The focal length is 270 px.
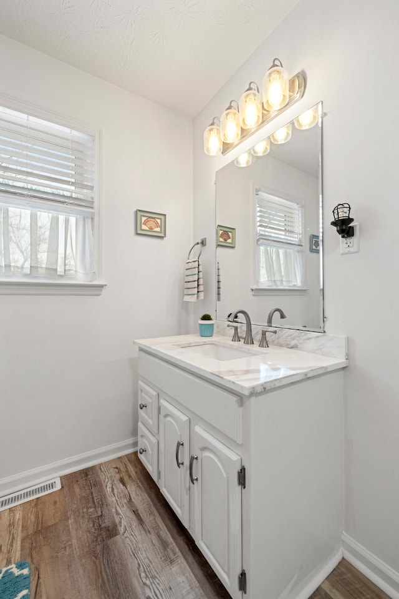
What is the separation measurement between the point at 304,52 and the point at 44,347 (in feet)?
6.84

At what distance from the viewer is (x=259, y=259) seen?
158cm

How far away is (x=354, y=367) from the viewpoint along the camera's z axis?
111cm

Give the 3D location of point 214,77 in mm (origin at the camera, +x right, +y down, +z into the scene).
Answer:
(96, -1461, 1773)

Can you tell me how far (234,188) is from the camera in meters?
1.75

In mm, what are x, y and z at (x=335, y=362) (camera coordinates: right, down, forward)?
(550, 253, 1090)

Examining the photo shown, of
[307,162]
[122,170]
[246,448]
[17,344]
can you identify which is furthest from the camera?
[122,170]

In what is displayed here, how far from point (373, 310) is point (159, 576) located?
131 cm

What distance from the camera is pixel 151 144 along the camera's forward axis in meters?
2.01

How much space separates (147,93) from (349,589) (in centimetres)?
286

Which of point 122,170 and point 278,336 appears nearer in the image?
point 278,336

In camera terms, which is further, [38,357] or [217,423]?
[38,357]

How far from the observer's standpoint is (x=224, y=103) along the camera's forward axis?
1.84 m

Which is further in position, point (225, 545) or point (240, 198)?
point (240, 198)

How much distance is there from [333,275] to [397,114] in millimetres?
613

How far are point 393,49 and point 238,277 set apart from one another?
1.16m

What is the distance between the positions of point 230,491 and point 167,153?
2.16 metres

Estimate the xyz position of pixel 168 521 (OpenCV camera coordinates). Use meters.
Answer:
(-0.15, 1.06, 1.29)

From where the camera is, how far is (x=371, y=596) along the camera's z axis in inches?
38.3

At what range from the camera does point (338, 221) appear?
3.58 ft

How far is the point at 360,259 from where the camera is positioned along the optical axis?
1087 mm

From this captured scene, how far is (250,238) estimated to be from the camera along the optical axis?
1.63 metres

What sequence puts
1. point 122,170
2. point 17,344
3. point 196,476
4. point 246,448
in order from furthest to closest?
point 122,170 → point 17,344 → point 196,476 → point 246,448
